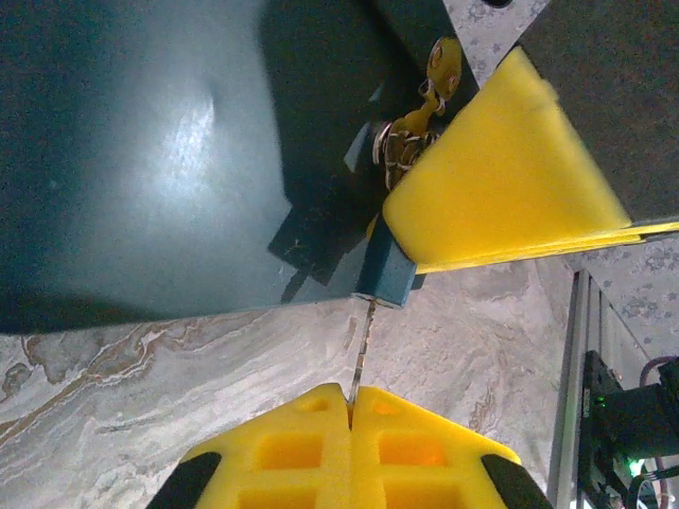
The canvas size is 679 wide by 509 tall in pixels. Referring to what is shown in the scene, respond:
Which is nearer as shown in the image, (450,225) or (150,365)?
(450,225)

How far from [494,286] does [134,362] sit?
0.35 meters

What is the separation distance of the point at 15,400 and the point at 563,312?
0.55 metres

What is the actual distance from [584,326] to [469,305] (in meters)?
0.28

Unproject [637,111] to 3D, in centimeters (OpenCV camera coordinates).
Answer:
(3.4, -1.6, 4.7)

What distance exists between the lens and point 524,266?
501mm

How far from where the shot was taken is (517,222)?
0.06 meters

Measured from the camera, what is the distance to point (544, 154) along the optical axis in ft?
0.18

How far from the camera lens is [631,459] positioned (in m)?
0.39

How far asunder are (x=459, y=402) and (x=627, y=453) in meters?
0.22

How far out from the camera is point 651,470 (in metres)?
0.41

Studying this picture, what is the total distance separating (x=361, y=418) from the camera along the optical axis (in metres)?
0.07

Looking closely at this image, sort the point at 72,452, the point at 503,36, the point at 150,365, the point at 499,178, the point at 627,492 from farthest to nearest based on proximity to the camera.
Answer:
the point at 503,36, the point at 627,492, the point at 150,365, the point at 72,452, the point at 499,178

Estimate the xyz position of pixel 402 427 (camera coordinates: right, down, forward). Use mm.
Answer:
(11, 30, 71)

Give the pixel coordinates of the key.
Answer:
(363,345)

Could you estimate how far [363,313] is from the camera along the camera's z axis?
267 millimetres

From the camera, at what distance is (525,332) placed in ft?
1.37

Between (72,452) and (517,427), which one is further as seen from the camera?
(517,427)
